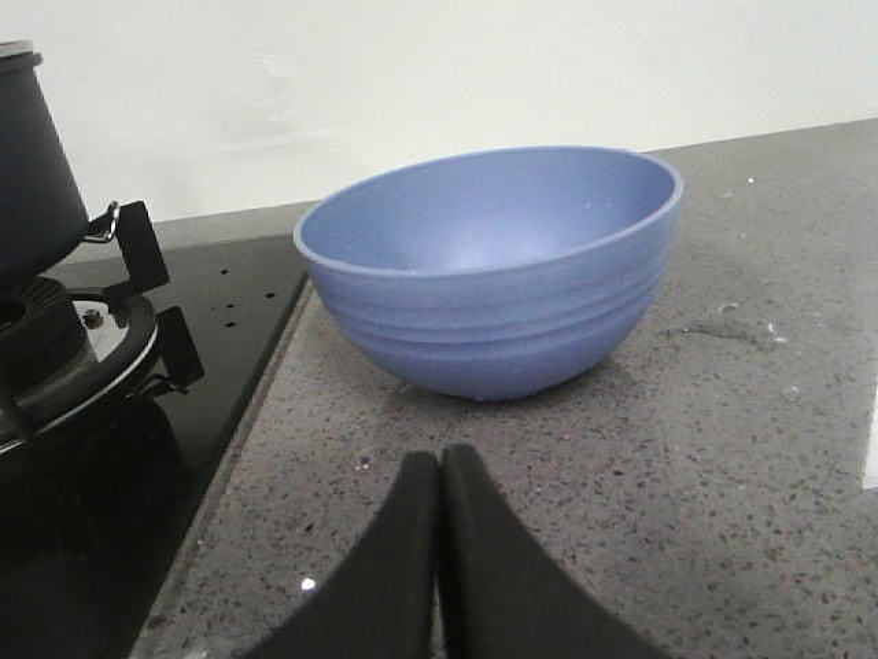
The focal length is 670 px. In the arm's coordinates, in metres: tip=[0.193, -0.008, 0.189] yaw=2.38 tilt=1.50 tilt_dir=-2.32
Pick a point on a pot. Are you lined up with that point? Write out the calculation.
Pot: at (32, 172)
Spot straight below the gripper: below the picture
Offset right in the picture ≈ -0.164 m
Offset up in the picture ≈ 0.188 m
Picture right, in the arm's axes = (cos(yaw), sin(yaw)) = (cos(2.38), sin(2.38)) = (-0.724, 0.690)
Picture up, in the arm's axes = (-sin(yaw), cos(yaw)) = (-0.690, -0.724)
Move = offset right × picture right + offset up × picture up = -0.164 × (-0.724, 0.690) + 0.188 × (-0.690, -0.724) = (-0.011, -0.249) m
Goal = tip + move = (0.193, -0.008) + (-0.011, -0.249) = (0.182, -0.257) m
Length of the move = √((-0.011)² + (-0.249)²) = 0.249 m
Lined up (within 0.02 m)? 0.249 ≥ 0.02, so no
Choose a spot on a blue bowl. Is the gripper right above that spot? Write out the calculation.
Blue bowl: at (494, 269)
Spot straight below the gripper: below the picture
Offset right in the picture ≈ 0.016 m
Offset up in the picture ≈ 0.097 m
Picture right, in the arm's axes = (cos(yaw), sin(yaw)) = (cos(2.38), sin(2.38)) = (-0.724, 0.690)
Picture up, in the arm's axes = (-sin(yaw), cos(yaw)) = (-0.690, -0.724)
Move = offset right × picture right + offset up × picture up = 0.016 × (-0.724, 0.690) + 0.097 × (-0.690, -0.724) = (-0.079, -0.059) m
Goal = tip + move = (0.193, -0.008) + (-0.079, -0.059) = (0.114, -0.067) m
Length of the move = √((-0.079)² + (-0.059)²) = 0.099 m
Lined up (within 0.02 m)? 0.099 ≥ 0.02, so no
